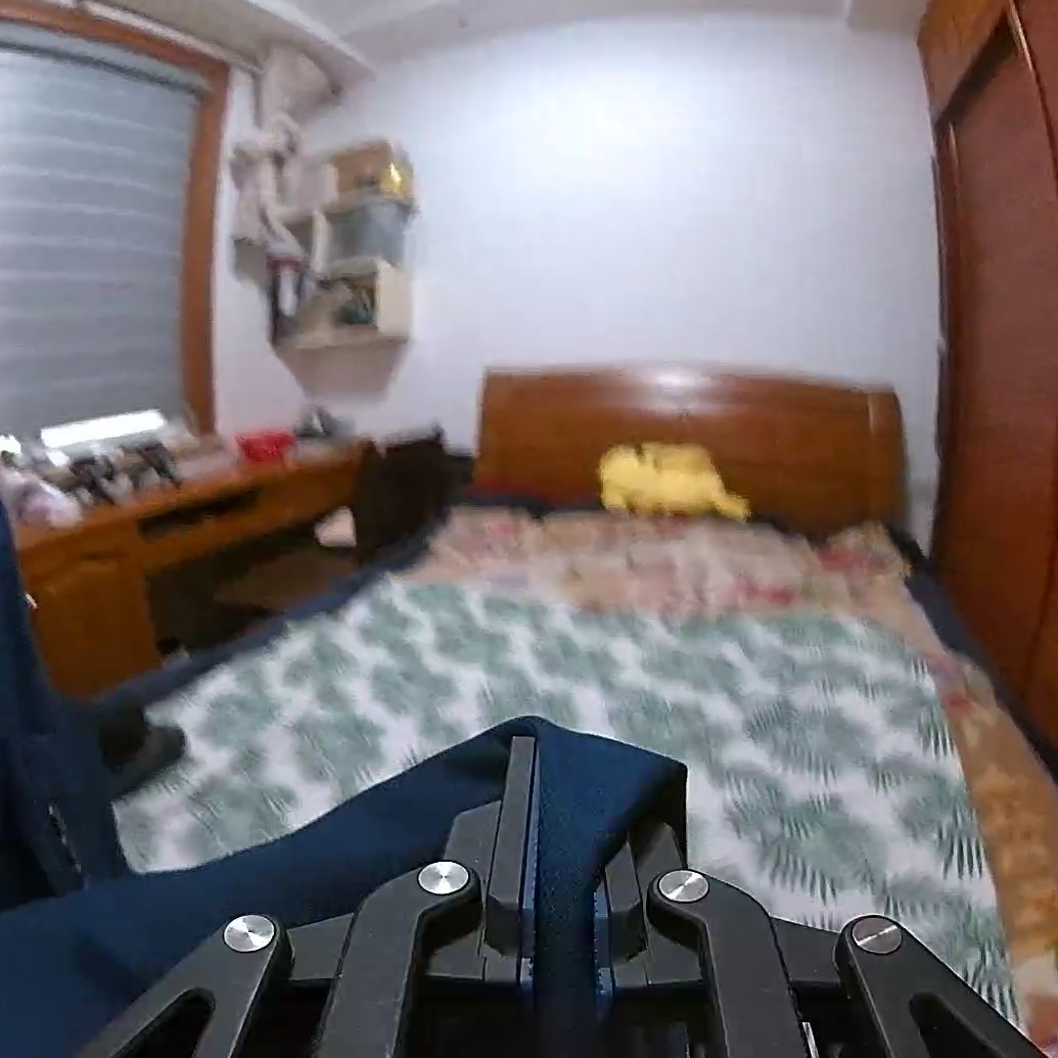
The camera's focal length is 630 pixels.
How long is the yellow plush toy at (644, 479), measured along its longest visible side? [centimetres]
37.5
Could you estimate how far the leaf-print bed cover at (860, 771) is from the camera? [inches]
27.5
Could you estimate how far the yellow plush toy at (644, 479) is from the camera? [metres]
1.866
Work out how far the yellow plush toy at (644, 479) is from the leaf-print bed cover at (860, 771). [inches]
51.3
